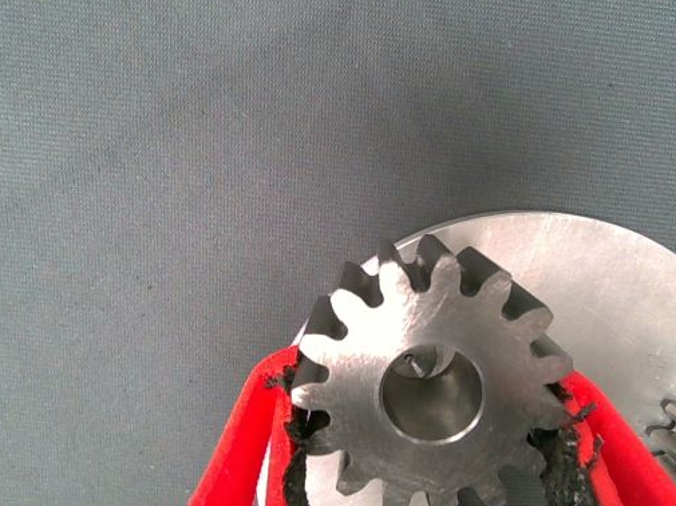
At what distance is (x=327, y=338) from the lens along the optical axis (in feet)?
0.245

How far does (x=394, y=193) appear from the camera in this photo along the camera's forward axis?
13.1 cm

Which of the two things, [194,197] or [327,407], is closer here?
[327,407]

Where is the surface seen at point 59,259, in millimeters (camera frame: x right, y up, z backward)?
(-70, -1, -135)

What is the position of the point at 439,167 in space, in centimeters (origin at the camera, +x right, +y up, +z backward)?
(2.6, 2.1, -13.0)

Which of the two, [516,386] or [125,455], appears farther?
[125,455]

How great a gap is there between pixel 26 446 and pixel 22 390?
1.6 cm

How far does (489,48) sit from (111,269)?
10.9cm

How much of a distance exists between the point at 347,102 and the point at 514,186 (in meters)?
0.047

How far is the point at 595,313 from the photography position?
0.125m

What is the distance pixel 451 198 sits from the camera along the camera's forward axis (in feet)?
0.430

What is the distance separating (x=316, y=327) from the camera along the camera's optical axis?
3.10 inches

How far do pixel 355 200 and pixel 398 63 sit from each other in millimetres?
35

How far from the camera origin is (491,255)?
12.3 cm

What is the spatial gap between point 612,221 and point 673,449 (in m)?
0.058

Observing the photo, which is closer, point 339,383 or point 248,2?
point 339,383

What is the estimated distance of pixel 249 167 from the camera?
0.429ft

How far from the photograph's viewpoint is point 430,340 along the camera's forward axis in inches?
2.89

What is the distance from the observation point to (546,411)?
0.246 feet

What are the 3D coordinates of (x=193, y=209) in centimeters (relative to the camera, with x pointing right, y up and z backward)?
(-3.6, 1.1, -13.3)

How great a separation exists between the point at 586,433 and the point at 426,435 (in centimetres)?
2.3
